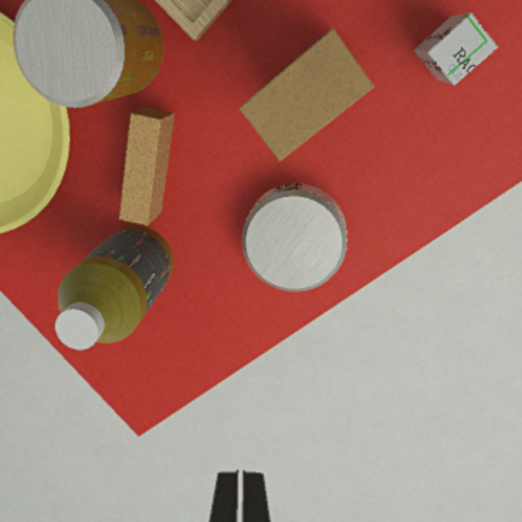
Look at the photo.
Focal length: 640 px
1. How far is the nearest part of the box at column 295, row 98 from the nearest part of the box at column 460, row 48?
~4.0 cm
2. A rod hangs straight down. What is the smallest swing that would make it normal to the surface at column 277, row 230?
~0°
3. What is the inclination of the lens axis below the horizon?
~71°
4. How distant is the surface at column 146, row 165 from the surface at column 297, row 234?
~12.9 cm
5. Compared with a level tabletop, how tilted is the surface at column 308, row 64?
~0°
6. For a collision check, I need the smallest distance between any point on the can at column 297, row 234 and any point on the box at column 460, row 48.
~11.8 cm
